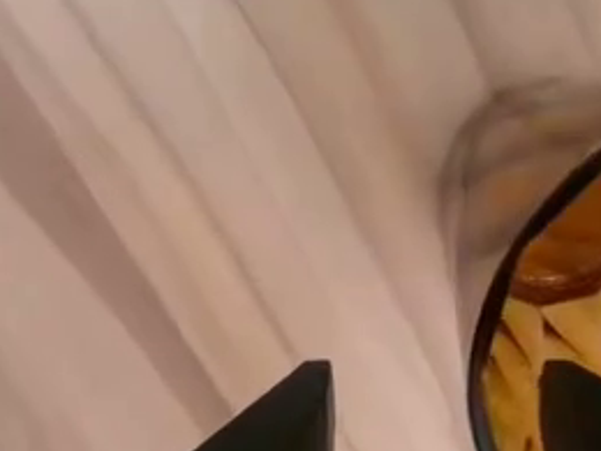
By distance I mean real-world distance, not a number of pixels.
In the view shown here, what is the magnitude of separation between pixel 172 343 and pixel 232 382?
23 mm

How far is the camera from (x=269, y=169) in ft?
0.739

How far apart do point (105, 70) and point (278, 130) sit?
0.051m

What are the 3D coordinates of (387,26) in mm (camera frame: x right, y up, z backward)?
(25, 56, -213)

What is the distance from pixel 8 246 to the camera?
0.762 feet

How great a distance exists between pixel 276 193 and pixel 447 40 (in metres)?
0.066

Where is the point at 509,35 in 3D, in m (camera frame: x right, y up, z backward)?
(0.060, 0.054, -0.213)

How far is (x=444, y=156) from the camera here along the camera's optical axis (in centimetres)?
22.3

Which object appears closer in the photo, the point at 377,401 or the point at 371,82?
the point at 371,82

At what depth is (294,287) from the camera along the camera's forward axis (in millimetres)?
235

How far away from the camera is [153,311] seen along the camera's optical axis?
23.7 cm

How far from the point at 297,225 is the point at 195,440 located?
0.081 metres

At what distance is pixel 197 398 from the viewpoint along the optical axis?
246 millimetres

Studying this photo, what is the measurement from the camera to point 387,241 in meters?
0.230

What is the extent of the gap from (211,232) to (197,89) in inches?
1.67

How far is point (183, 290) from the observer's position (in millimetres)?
235

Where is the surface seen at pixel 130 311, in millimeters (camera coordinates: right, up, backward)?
(-52, -27, -237)

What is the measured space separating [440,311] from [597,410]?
0.508 ft

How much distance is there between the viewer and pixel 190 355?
24.1 centimetres
